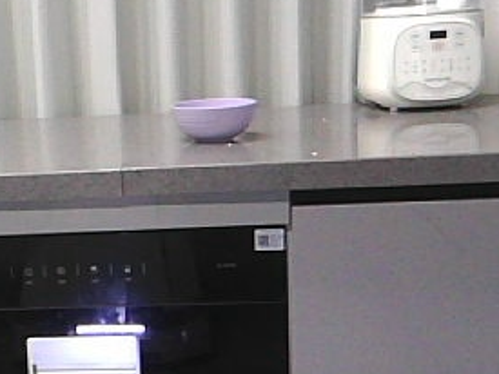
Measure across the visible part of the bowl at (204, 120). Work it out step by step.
Actual size ~ 11.6 cm
Endpoints: (176, 120), (251, 120)
Apparent size = 251 - 176 = 75 px
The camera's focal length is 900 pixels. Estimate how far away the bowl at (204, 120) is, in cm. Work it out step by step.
Depth = focal length * actual size / apparent size = 900 * 11.6 / 75 = 139.2 cm
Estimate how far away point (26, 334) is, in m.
1.278
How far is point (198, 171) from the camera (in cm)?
120.2
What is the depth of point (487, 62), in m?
1.704
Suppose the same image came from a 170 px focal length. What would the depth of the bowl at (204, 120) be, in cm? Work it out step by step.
Depth = focal length * actual size / apparent size = 170 * 11.6 / 75 = 26.3 cm
